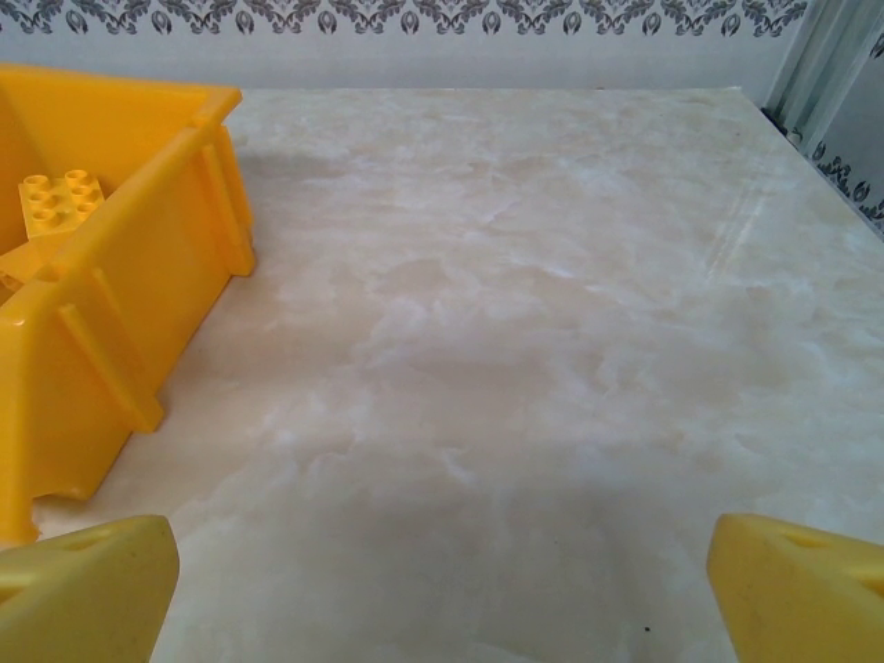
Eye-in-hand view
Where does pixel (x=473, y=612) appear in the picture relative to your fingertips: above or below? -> below
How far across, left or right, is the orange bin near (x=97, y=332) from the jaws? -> left by 10.3 centimetres
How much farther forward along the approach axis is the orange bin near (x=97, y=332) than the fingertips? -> 7.7 centimetres
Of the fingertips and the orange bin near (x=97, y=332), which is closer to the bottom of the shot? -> the fingertips
